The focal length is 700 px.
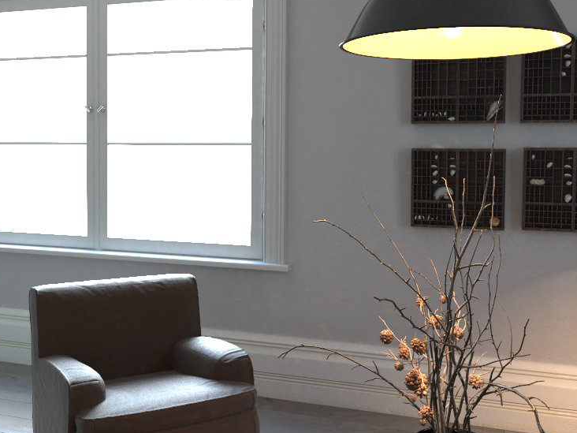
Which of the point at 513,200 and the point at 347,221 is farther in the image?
the point at 347,221

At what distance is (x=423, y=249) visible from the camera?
3.79m

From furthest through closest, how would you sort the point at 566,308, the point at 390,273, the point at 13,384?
the point at 13,384 → the point at 390,273 → the point at 566,308

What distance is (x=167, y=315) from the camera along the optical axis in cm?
338

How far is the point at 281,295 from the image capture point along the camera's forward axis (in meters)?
4.06

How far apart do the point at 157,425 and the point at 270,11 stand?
2.35m

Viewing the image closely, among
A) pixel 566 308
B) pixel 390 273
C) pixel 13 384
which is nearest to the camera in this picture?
pixel 566 308

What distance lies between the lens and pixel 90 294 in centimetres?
321

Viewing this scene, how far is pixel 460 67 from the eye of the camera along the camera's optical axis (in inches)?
143

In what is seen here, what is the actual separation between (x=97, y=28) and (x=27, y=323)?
1977 mm

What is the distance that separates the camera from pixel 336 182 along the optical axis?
390 cm

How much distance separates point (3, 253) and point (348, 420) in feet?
8.25

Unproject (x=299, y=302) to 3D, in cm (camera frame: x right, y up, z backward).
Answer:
(6, -49, -403)

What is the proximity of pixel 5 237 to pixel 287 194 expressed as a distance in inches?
79.8

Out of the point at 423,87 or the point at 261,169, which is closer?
the point at 423,87

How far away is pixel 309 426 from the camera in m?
3.69

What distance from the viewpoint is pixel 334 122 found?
12.7ft

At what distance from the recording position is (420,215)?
3773mm

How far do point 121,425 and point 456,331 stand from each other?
143cm

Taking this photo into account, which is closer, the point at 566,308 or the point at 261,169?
the point at 566,308

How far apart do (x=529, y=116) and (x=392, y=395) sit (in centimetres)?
164

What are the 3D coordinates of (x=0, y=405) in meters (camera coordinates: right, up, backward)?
(-1.60, -1.05, -3.87)

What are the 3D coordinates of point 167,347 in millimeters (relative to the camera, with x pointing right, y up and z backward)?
(-583, -629, -3379)
